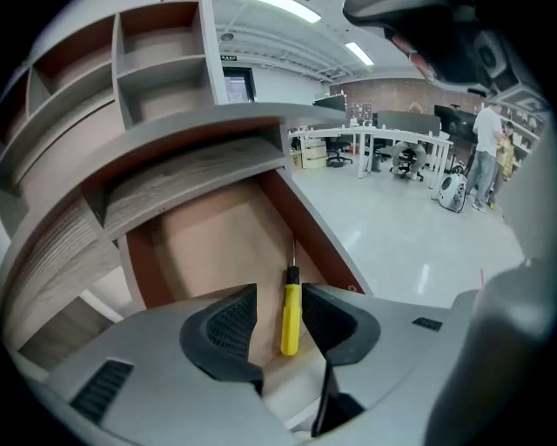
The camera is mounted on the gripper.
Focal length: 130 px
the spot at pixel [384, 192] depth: 150 centimeters
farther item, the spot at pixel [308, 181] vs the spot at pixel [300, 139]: the spot at pixel [300, 139]
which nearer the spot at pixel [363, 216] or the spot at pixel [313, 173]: the spot at pixel [363, 216]
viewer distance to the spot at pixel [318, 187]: 188 centimeters
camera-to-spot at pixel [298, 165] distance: 286 centimeters
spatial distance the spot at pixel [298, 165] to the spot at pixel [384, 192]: 190 centimeters
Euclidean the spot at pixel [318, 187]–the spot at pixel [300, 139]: 151 centimeters
